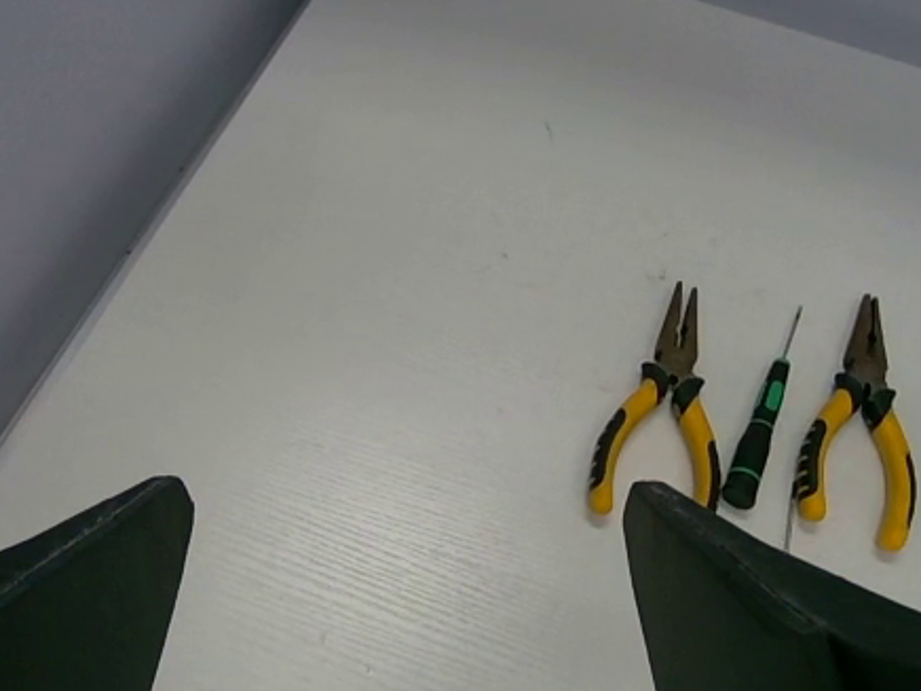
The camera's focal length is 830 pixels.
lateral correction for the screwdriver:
Right.
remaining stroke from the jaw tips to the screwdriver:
17.1 cm.
